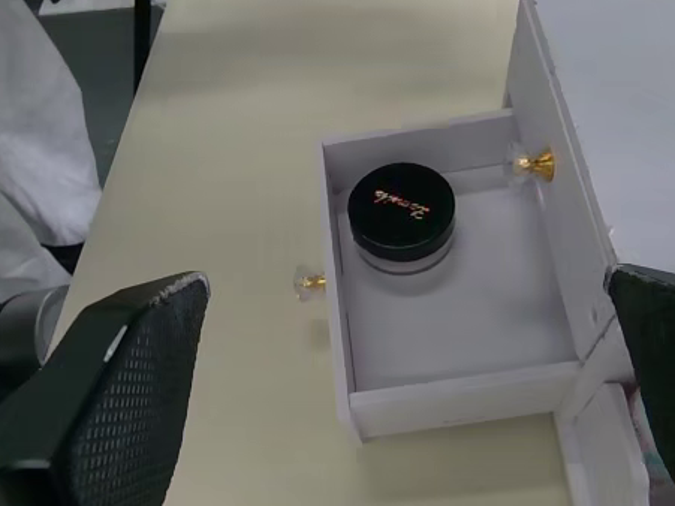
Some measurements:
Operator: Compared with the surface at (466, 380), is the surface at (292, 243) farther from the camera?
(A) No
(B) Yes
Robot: B
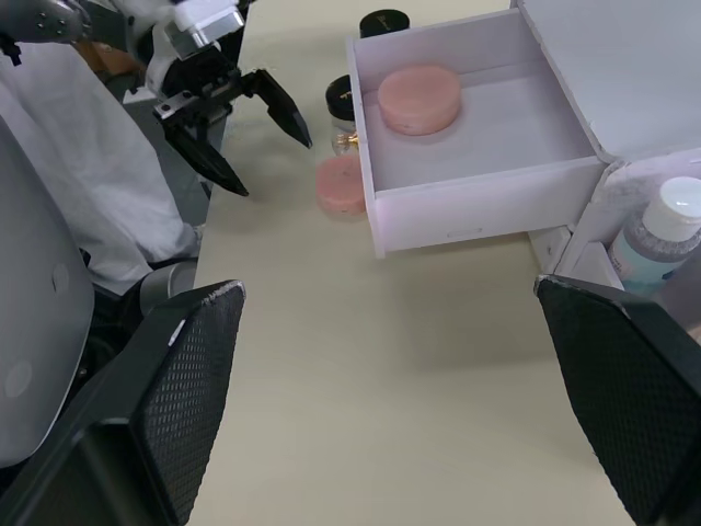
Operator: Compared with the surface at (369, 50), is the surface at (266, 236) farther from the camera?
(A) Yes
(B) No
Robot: A
